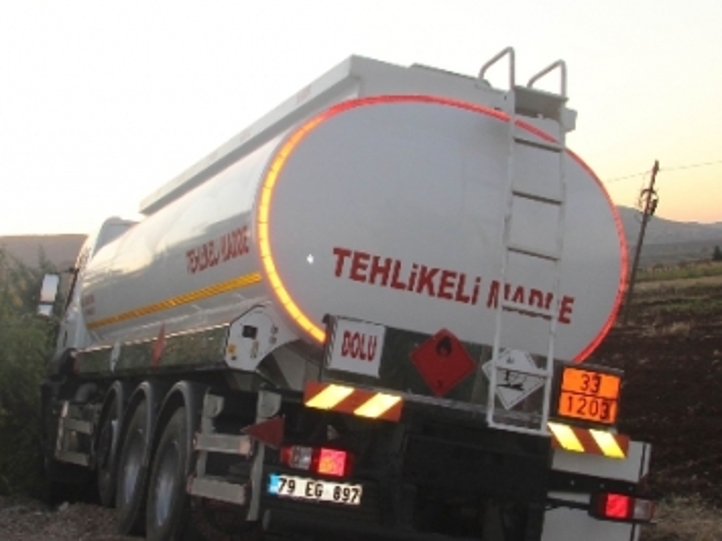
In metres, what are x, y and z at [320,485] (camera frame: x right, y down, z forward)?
(-0.23, 1.20, 7.78)

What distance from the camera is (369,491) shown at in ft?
26.3

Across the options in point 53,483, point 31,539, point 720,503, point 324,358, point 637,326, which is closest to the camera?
point 324,358

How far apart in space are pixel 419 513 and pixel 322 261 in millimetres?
1802

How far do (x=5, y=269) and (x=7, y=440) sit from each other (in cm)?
265

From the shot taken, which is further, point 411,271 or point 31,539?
point 31,539

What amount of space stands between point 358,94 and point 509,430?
7.09 feet

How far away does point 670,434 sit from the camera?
17.6 m

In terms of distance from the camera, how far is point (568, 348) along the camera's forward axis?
28.0 feet

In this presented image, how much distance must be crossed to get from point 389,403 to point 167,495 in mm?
2128

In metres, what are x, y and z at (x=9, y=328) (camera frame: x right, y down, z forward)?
(-4.17, 0.69, 16.36)

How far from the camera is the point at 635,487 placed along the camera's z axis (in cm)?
858

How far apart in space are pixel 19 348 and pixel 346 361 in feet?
30.8

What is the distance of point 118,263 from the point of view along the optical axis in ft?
42.3

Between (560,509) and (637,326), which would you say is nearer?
(560,509)

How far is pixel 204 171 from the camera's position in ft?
35.2

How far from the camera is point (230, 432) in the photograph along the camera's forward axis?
340 inches

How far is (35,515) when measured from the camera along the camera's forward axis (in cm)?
1259

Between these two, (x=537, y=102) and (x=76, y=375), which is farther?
(x=76, y=375)

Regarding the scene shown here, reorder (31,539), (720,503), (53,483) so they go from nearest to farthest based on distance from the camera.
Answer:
(31,539) → (720,503) → (53,483)

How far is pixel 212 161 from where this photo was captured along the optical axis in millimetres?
10528

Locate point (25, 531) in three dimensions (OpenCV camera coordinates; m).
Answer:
(-2.68, 2.09, 11.05)

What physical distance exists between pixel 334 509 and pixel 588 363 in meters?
1.81
